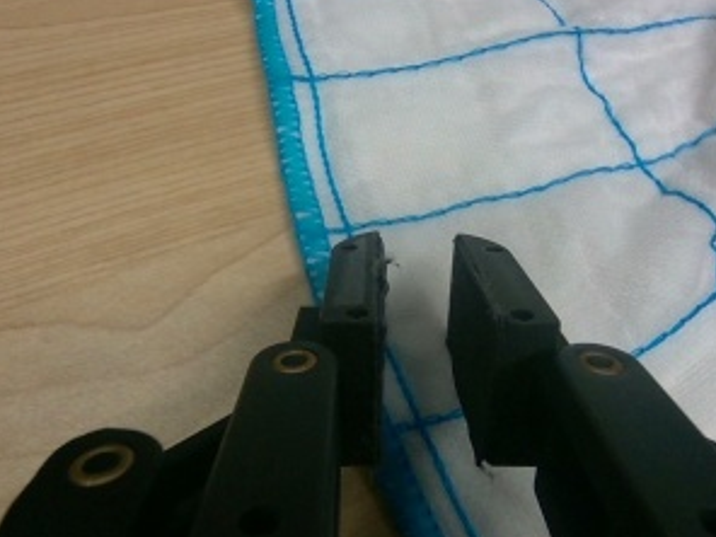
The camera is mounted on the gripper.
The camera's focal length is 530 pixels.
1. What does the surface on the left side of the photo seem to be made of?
It seems to be made of light-coloured wood, or something with a wood-grain finish.
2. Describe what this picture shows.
A black gripper with two open jaws is held over the edge of a white cloth with blue stitched lines and a blue border, lying on a light wood-grain surface.
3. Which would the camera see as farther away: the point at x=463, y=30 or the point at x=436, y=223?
the point at x=463, y=30
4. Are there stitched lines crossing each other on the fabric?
Yes, stitched lines cross each other on the fabric.
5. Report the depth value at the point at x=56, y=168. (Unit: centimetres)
13 centimetres
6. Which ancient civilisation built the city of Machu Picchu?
Machu Picchu was built by the Inca.
